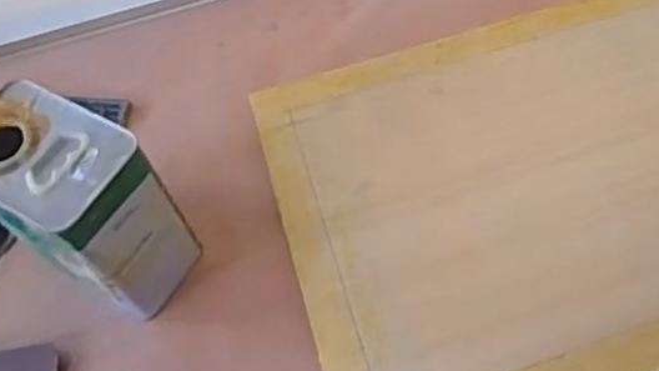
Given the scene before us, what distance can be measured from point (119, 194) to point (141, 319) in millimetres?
202

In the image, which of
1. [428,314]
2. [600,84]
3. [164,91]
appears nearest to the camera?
[428,314]

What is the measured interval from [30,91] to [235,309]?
12.00 inches

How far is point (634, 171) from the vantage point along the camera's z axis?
0.814 metres

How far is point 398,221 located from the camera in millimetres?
807

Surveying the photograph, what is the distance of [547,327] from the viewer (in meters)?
0.736

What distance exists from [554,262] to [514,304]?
0.232ft

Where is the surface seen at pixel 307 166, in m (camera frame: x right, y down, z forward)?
(-0.023, -0.023, 0.843)

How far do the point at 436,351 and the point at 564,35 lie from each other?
0.435 m

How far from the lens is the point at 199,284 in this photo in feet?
2.699

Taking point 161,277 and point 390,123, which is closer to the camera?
point 161,277

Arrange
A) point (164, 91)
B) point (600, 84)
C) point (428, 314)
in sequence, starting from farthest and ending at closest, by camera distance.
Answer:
point (164, 91)
point (600, 84)
point (428, 314)

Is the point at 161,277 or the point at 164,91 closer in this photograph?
the point at 161,277

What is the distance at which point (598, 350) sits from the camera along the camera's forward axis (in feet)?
2.381

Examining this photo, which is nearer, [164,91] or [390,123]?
[390,123]

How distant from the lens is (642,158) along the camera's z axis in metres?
0.819

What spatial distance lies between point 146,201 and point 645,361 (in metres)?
0.518

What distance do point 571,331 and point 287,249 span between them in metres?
0.316

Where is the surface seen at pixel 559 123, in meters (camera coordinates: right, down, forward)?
(0.279, -0.075, 0.836)

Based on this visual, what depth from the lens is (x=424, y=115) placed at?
2.809 feet

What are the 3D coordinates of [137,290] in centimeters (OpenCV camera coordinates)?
(-19.1, 10.4, 76.3)

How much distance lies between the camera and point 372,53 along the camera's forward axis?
94.1 centimetres

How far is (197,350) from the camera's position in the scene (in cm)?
79.0
